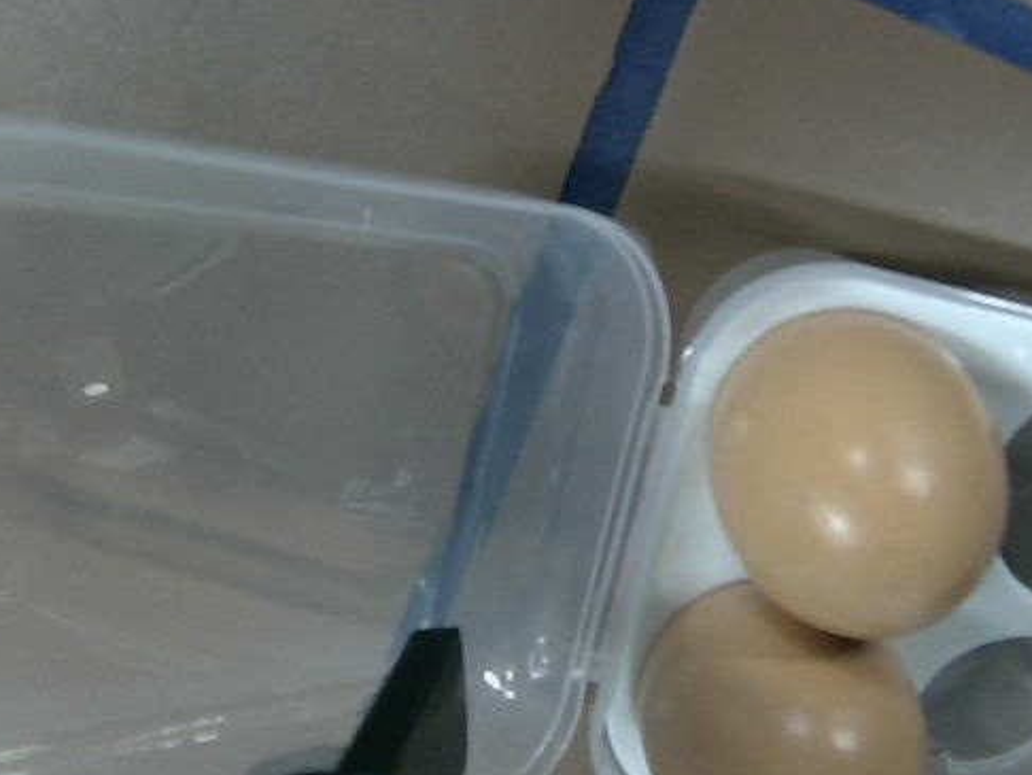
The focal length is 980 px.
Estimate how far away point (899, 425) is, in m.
0.12
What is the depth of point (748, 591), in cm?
14.9
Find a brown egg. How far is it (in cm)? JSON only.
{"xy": [861, 478], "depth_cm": 12.6}
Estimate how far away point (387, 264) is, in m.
0.17
